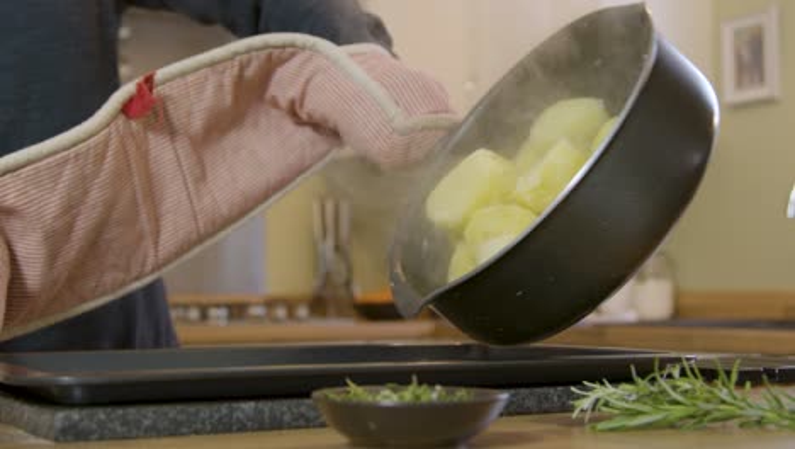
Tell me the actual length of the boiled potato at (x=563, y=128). 66 millimeters.
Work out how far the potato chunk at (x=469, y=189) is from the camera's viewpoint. 1188 millimeters.
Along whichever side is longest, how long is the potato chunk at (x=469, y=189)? 64 millimeters.
